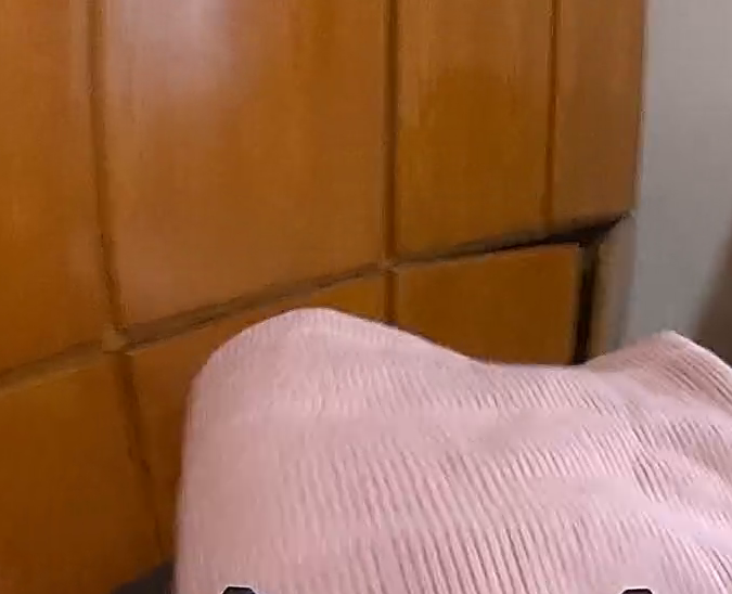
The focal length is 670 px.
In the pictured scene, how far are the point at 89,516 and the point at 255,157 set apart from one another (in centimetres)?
39.7

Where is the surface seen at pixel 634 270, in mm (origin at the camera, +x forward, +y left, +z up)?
(1420, -605, 73)

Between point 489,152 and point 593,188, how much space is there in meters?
0.287

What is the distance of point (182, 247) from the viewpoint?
64.0cm

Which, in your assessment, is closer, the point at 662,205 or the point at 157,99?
the point at 157,99

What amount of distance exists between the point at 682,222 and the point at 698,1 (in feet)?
1.622

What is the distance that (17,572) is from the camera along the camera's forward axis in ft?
1.765

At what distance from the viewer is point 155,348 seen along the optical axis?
62.4 cm

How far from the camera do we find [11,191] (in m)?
0.509

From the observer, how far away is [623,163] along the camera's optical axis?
45.04 inches

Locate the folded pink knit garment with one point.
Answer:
(505, 584)

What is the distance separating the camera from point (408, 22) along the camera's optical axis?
772mm

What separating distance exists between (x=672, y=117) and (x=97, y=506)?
1.290m

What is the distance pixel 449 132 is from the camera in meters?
0.856

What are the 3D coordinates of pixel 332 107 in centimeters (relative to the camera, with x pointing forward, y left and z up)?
(72.7, 4.1, 21.4)

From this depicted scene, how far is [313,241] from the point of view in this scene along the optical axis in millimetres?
747

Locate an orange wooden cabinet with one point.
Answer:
(17, 97)

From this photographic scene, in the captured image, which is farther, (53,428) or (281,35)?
(281,35)

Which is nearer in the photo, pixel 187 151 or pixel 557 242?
pixel 187 151
